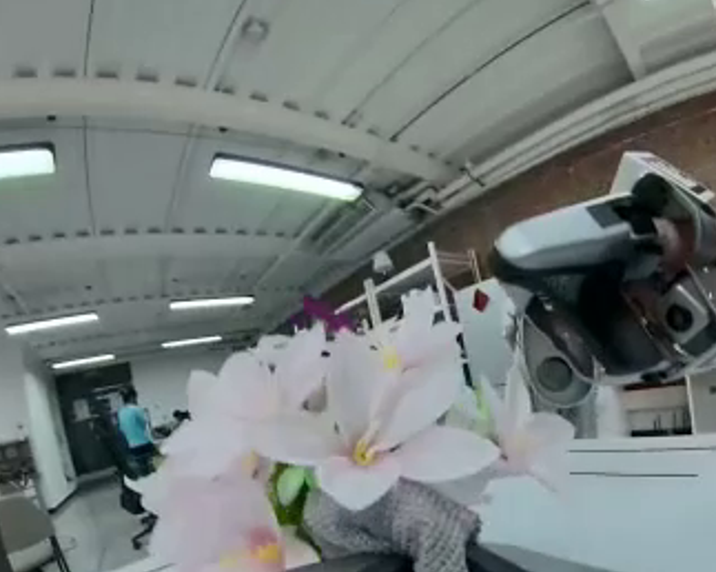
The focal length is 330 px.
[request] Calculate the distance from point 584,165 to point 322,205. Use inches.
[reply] Approximately 105.9 in
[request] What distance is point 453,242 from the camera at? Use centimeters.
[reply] Approximately 362.4 cm
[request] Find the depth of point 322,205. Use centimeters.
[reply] Approximately 396.2 cm
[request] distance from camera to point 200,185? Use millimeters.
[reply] Approximately 3131 mm
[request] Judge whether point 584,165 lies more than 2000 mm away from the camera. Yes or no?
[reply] Yes
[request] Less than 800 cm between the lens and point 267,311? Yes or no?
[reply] Yes
